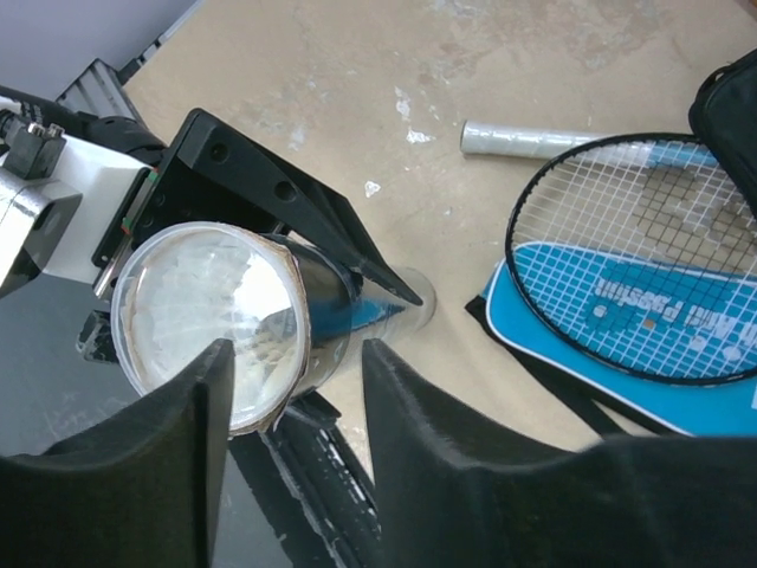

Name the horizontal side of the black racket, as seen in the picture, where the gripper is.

left

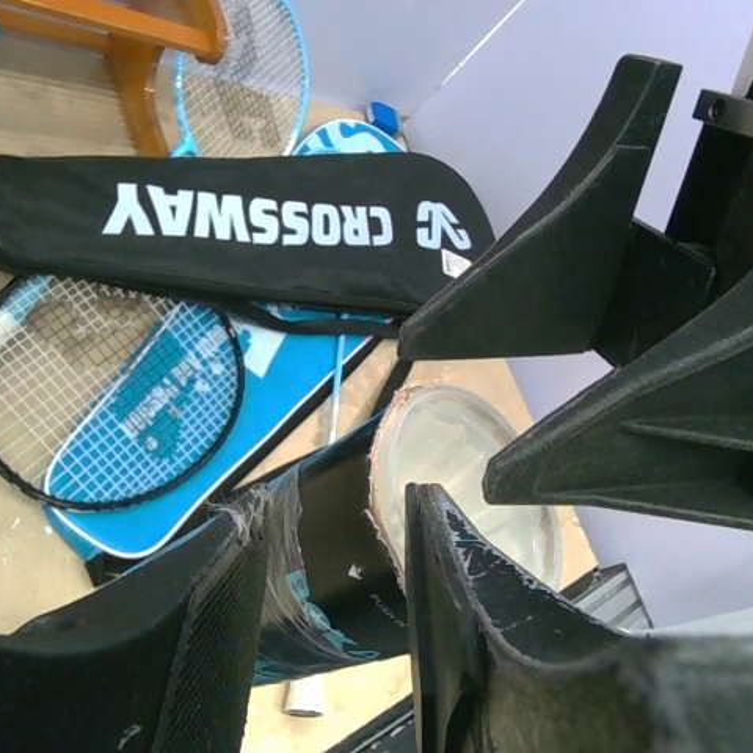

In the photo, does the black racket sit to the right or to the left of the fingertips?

left

